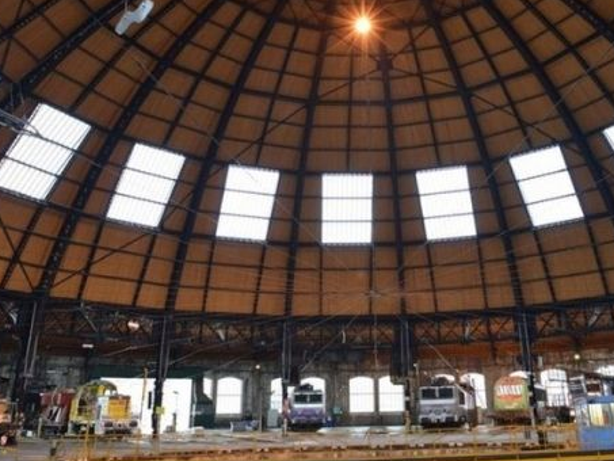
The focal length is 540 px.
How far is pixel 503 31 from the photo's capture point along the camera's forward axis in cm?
3032

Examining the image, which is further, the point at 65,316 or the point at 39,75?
the point at 65,316

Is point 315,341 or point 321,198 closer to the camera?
point 321,198

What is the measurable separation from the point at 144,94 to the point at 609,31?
26094 mm

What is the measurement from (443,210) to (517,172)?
564 centimetres

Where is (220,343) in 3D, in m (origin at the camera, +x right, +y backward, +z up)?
(-6.60, -43.12, -8.75)

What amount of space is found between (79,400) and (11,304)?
7.98 m

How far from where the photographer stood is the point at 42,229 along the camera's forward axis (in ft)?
114

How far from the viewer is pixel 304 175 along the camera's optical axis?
38.0m

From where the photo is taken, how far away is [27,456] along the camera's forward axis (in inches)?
915

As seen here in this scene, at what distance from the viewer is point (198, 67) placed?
32534 millimetres

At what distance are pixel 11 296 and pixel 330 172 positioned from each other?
22.0 m

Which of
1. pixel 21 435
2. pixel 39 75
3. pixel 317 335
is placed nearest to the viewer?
pixel 39 75

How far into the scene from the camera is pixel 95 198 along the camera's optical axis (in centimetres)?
3505

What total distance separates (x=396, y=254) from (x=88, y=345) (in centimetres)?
2326

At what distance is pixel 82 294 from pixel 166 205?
8405mm

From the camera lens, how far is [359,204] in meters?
39.0

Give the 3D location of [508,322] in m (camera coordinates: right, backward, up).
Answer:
(16.38, -43.07, -7.39)

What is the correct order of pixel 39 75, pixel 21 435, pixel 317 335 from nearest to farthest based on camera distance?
pixel 39 75
pixel 21 435
pixel 317 335

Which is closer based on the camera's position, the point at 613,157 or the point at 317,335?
the point at 613,157

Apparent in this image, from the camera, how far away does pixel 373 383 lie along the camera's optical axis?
53.1 metres

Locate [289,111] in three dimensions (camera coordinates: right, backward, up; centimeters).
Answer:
(-109, -3579, 782)

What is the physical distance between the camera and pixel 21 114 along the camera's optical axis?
30.2 metres
